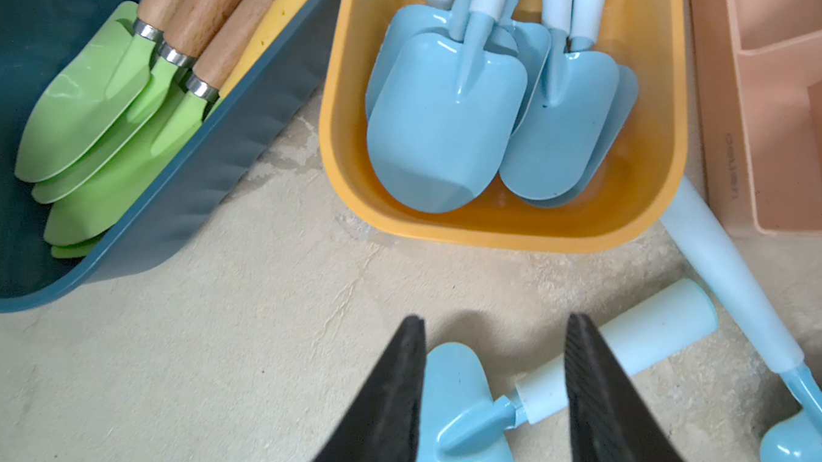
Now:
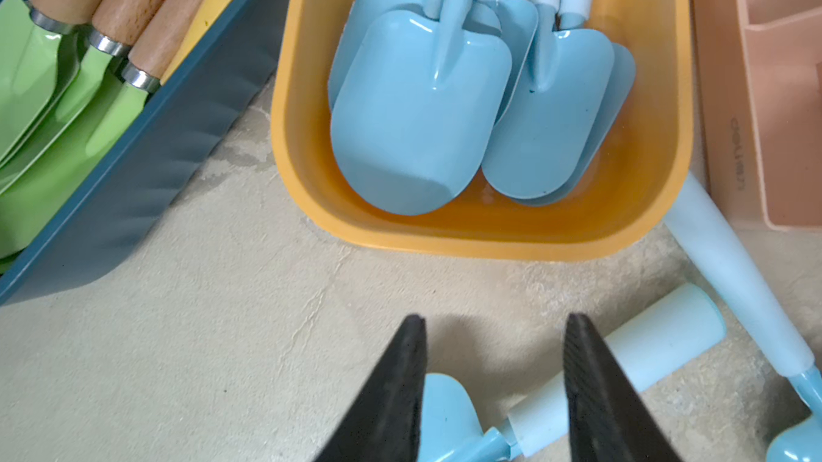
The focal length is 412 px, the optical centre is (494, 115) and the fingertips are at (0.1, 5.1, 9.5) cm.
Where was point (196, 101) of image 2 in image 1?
[252, 110]
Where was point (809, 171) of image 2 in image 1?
[800, 185]
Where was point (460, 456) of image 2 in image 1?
[473, 417]
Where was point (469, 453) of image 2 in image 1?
[481, 418]
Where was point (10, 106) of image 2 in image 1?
[100, 107]
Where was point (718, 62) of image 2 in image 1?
[714, 83]
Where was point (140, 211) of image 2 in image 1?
[194, 208]
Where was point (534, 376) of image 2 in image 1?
[538, 358]
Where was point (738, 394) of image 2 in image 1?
[734, 392]
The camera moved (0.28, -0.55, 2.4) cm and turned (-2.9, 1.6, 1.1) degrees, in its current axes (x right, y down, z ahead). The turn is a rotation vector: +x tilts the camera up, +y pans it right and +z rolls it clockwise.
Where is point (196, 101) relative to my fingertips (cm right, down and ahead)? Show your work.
Match in image 1: (252, 110)
Lens distortion: small
With the camera's turn undone = (252, 110) rotated by (2.9, -1.6, -1.1) degrees = (236, 94)
Shift in x = 236 - 196 = 40 px
Pixels from centre = 236 - 494 = -258 px
Depth = (focal length × move right - pixels from centre × move ahead) / shift = (412 × 0.28 - (-258) × 2.4) / 40 = (115.36 - (-619.2)) / 40 = 734.56 / 40 = 18.4 cm
Right of the camera = (x - centre x) × depth / focal length = (196 - 494) × 18.4 / 412 = -13.3 cm
Down from the camera = (y - centre y) × depth / focal length = (101 - 115) × 18.4 / 412 = -0.6 cm
Offset = (right, down, depth) - fingertips = (-13.3, -0.6, 18.4) - (0.1, 5.1, 9.5) = (-13.4, -5.7, 8.9) cm
Between the fingers? no
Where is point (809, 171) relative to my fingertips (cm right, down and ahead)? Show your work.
Match in image 1: (800, 185)
Lens distortion: small
With the camera's turn undone = (800, 185) rotated by (2.9, -1.6, -1.1) degrees = (782, 157)
Shift in x = 782 - 809 = -27 px
Pixels from centre = 782 - 494 = 288 px
Depth = (focal length × move right - pixels from centre × move ahead) / shift = (412 × 0.28 - 288 × 2.4) / (-27) = (115.36 - 691.2) / (-27) = -575.84 / (-27) = 21.3 cm
Right of the camera ≈ 16.3 cm
Down from the camera ≈ 2.7 cm
Offset = (right, down, depth) - fingertips = (16.3, 2.7, 21.3) - (0.1, 5.1, 9.5) = (16.2, -2.4, 11.8) cm
Between the fingers? no
